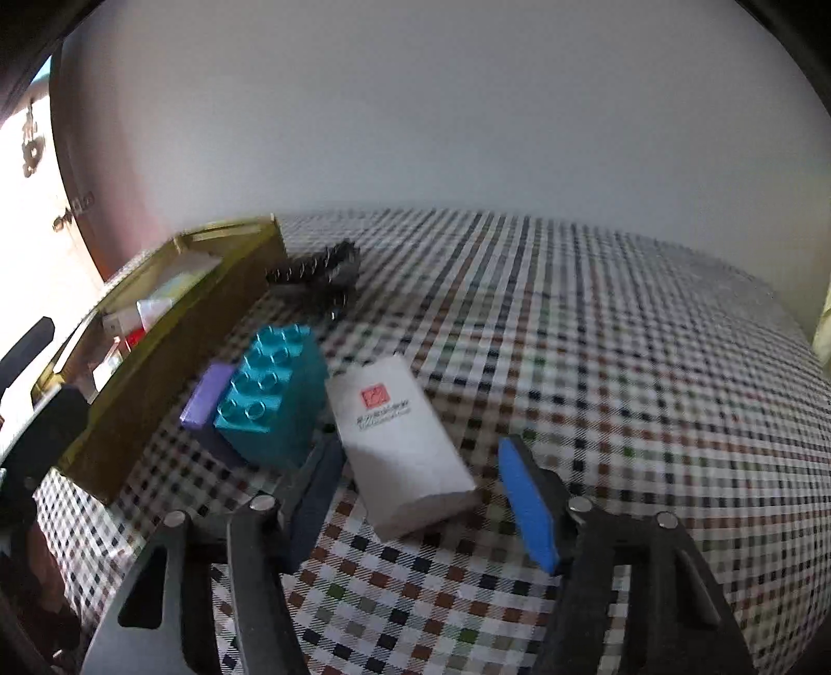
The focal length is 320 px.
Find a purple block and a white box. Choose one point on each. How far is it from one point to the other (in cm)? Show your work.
Purple block: at (197, 416), depth ≈ 11.7 cm
White box: at (414, 479), depth ≈ 10.8 cm
Offset across the image ≈ 9.9 cm
Depth offset = 11.7 - 10.8 = 0.9 cm
Total distance = √(offset across the image² + depth offset²) = √(9.9² + 0.9²) = 9.9 cm
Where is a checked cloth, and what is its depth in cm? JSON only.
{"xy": [650, 371], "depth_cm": 16.2}
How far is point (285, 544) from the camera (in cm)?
6.1
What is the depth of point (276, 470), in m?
0.138
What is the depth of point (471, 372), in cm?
17.5
